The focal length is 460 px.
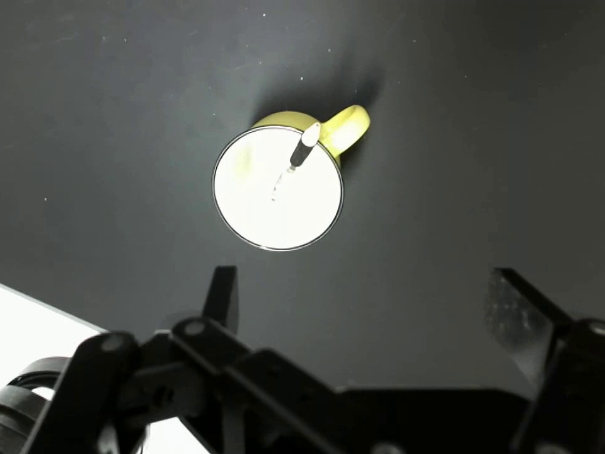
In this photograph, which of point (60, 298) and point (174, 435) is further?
point (174, 435)

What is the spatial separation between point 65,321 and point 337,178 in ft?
1.260

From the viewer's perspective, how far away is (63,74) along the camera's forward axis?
1.313 feet

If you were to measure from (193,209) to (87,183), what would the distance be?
0.355 feet

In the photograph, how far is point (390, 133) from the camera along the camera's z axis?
0.396 m

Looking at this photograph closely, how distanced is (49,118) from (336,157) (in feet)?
0.910

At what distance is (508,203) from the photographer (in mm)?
411

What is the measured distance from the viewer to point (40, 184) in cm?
44.8

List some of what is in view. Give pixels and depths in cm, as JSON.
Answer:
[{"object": "slim pen", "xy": [303, 151], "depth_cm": 31.7}]

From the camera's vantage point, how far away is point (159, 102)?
1.321 feet

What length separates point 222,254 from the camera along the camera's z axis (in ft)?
1.510

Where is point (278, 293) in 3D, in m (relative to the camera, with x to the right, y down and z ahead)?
(-0.025, 0.068, 0.473)

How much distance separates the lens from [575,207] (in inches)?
16.00

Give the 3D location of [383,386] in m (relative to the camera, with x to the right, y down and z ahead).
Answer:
(0.088, 0.174, 0.508)

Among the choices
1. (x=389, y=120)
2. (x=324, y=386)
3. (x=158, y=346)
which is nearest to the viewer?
(x=324, y=386)

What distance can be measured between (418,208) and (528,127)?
0.351 ft

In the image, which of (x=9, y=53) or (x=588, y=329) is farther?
(x=9, y=53)

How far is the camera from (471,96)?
0.377 m
